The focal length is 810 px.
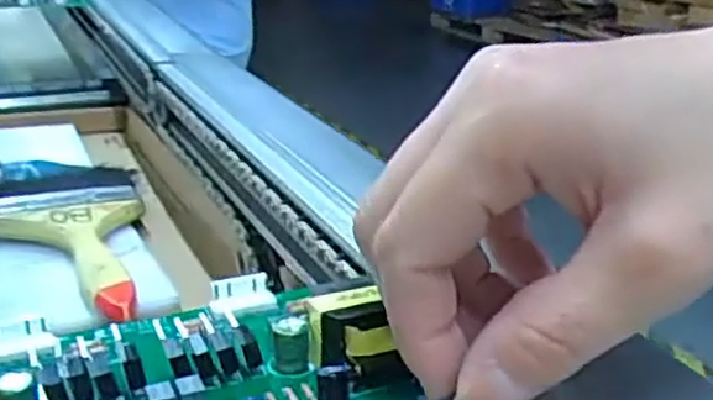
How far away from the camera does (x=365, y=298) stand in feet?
0.72

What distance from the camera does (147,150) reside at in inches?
28.35

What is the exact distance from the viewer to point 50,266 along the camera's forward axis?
0.48 m

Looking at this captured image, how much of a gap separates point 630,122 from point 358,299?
8.9 centimetres

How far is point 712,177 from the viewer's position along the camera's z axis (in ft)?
0.53

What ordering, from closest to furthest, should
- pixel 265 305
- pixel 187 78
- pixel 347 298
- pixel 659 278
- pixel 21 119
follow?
pixel 659 278, pixel 347 298, pixel 265 305, pixel 187 78, pixel 21 119

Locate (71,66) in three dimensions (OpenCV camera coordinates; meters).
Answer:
(-0.358, -0.168, 1.032)

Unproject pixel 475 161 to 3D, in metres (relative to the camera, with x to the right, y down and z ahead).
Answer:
(0.024, -0.008, 0.166)

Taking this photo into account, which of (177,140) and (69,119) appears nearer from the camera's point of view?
(177,140)

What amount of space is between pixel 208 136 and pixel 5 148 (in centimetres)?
35.3

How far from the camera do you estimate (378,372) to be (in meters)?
0.21

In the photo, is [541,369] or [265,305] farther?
[265,305]

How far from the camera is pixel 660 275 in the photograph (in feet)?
0.53

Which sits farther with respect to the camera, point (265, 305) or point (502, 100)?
point (265, 305)

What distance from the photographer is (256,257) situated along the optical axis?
38.7 centimetres

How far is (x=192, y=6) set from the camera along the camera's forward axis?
1.61 meters

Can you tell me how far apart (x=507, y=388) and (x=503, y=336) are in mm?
13

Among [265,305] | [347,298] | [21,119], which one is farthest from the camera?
[21,119]

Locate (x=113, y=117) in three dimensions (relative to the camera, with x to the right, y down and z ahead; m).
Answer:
(-0.224, -0.076, 0.754)

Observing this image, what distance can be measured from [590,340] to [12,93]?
706 millimetres

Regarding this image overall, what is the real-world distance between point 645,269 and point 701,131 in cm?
3.0

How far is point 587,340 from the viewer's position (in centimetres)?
16.9

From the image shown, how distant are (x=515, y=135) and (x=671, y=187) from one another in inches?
1.29
